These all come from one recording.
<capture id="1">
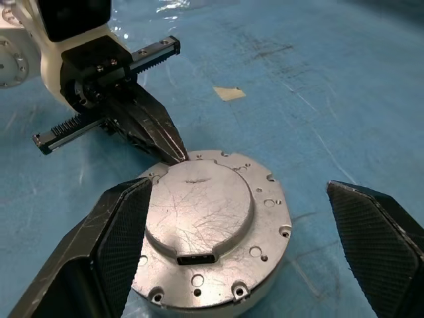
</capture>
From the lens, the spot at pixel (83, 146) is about 23.5 cm away.
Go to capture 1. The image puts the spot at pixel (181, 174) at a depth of 14.5 cm.
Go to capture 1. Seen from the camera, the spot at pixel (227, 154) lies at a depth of 16.4 cm.
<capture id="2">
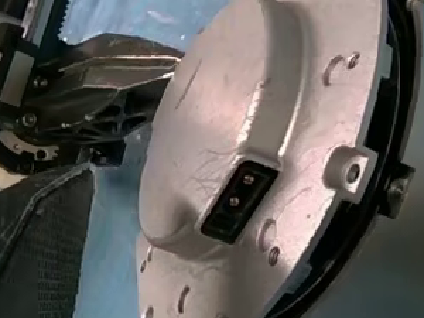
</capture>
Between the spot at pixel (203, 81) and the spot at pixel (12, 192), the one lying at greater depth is the spot at pixel (203, 81).
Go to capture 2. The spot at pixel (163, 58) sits 15.2 cm from the camera.
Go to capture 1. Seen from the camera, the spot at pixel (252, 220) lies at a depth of 12.8 cm.
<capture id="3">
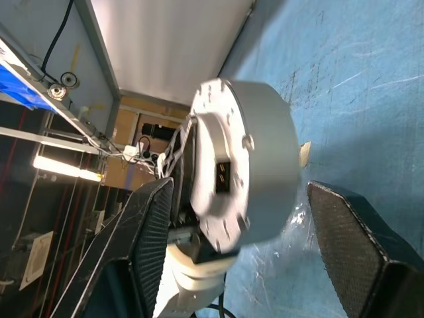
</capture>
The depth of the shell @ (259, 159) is 8.8 cm.
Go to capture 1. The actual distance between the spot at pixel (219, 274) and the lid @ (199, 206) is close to 3.3 cm.
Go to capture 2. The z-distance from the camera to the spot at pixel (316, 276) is 8.6 cm.
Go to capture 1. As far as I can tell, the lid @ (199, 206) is 13.0 cm from the camera.
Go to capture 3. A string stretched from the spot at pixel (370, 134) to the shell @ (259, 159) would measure 12.1 cm.
